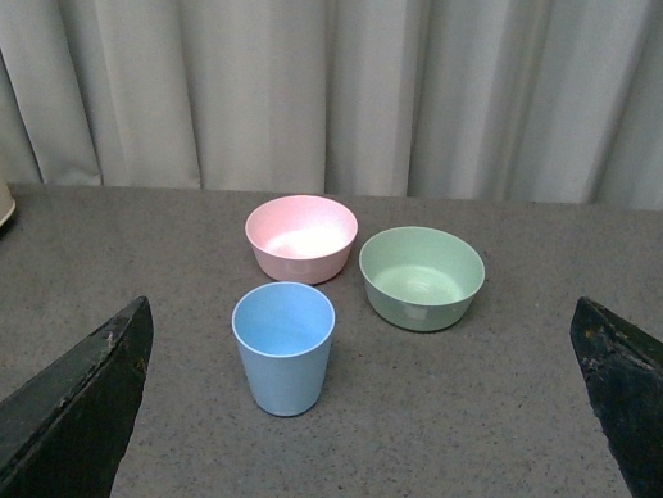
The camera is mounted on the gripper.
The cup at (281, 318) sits 33.7 cm from the gripper's fingertips.
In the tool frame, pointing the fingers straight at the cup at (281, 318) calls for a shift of 3.2 cm to the left and 23.2 cm down.
